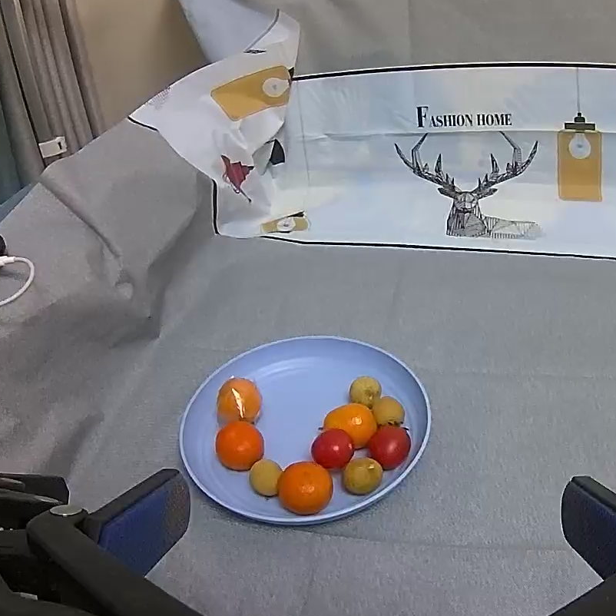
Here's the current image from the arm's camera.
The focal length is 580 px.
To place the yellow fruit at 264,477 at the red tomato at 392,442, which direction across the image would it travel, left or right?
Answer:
right
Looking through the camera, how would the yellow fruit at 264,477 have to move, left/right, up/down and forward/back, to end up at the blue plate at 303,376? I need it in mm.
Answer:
16 mm right, 67 mm up, 99 mm forward
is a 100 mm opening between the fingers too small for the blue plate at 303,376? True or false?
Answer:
true
